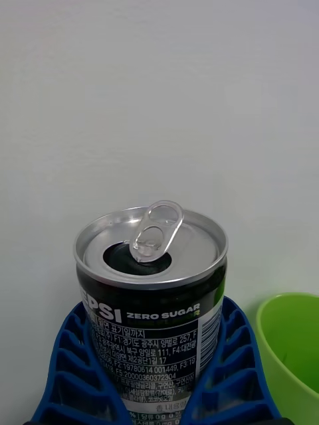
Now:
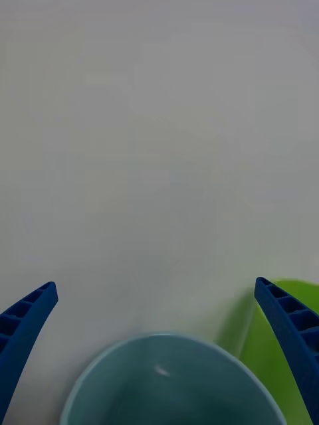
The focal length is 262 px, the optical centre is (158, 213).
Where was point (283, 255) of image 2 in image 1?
[289, 269]
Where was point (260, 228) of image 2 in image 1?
[258, 241]
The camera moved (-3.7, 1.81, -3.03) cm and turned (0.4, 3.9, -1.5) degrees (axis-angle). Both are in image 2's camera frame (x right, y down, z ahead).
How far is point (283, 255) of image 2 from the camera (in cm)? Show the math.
In image 1: (289, 269)
Lens distortion: small
Without the rotation = (289, 269) rotated by (-0.4, -3.9, 1.5) degrees = (266, 272)
Shift in x = 266 - 283 = -17 px
Pixels from centre = 266 - 158 = 108 px
Depth = (focal length * move right - pixels from centre * move ahead) / shift = (262 * (-3.7) - 108 * (-3.03)) / (-17) = (-969.4 - (-327.24)) / (-17) = -642.16 / (-17) = 37.8 cm
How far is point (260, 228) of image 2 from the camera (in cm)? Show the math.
In image 1: (258, 241)
Lens distortion: small
Without the rotation = (258, 241) rotated by (-0.4, -3.9, 1.5) degrees = (237, 245)
Shift in x = 237 - 260 = -23 px
Pixels from centre = 237 - 158 = 79 px
Depth = (focal length * move right - pixels from centre * move ahead) / shift = (262 * (-3.7) - 79 * (-3.03)) / (-23) = (-969.4 - (-239.37)) / (-23) = -730.03 / (-23) = 31.7 cm
